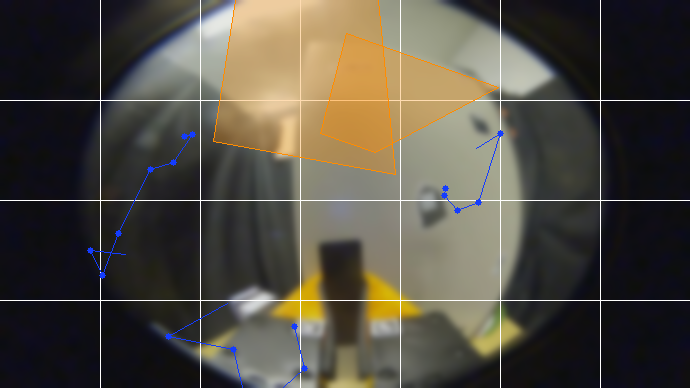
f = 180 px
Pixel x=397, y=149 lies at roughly 17.1 centimeters from the camera.
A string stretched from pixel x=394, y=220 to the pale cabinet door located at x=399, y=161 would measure 6.8 centimeters.
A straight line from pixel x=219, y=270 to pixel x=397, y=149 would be 92.4 centimeters long.
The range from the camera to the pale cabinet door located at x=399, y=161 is 16.9 centimeters.
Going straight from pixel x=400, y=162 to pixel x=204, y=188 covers 91.0 centimeters.
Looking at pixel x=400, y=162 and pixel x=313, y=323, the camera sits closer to pixel x=313, y=323.
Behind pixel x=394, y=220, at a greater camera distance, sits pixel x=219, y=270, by 45.0 centimeters.
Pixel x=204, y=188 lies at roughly 65.3 centimeters from the camera.
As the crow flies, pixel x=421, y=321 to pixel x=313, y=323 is 5.3 centimeters.
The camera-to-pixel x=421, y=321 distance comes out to 6.0 centimeters.
